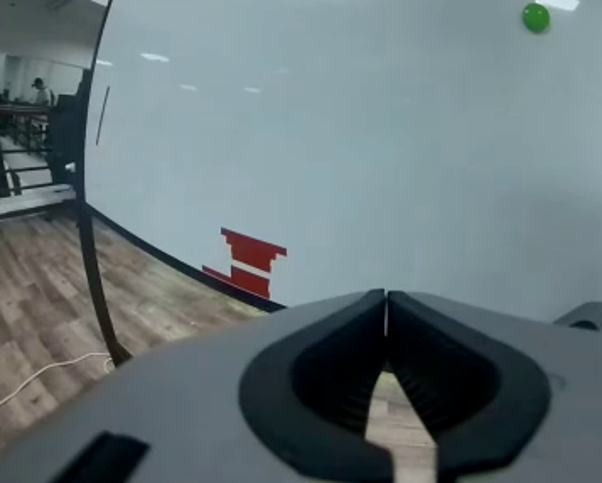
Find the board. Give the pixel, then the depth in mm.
(x=405, y=122), 220 mm
